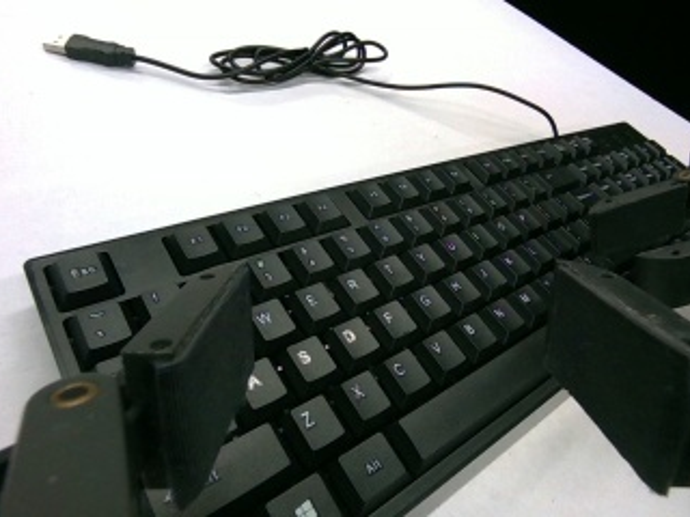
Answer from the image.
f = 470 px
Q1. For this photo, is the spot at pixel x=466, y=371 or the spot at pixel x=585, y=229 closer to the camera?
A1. The spot at pixel x=466, y=371, I think.

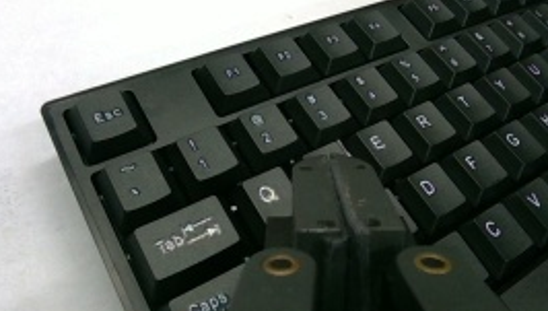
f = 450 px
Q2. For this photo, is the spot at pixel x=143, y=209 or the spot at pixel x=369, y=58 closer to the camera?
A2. The spot at pixel x=143, y=209, I think.

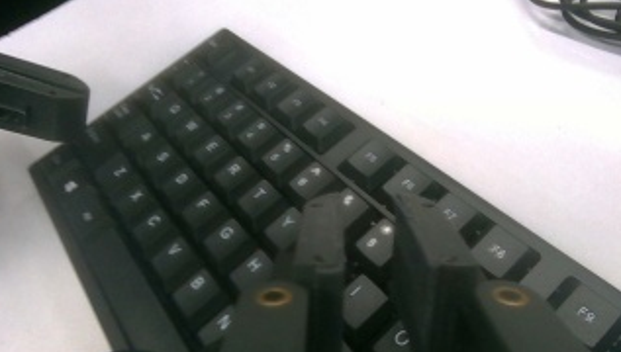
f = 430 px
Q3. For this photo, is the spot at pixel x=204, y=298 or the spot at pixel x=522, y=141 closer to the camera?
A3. The spot at pixel x=204, y=298, I think.

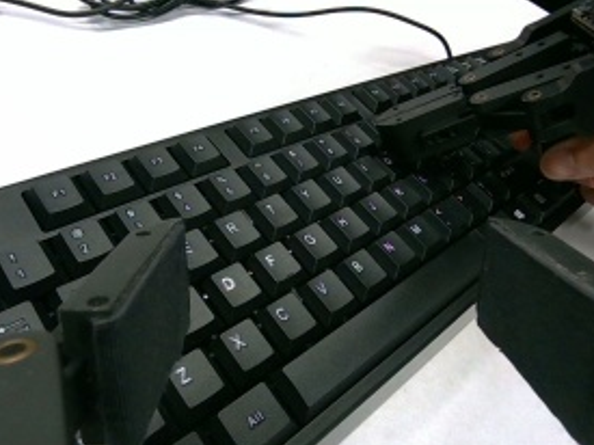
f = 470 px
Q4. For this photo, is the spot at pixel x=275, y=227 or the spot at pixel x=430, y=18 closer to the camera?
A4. The spot at pixel x=275, y=227, I think.

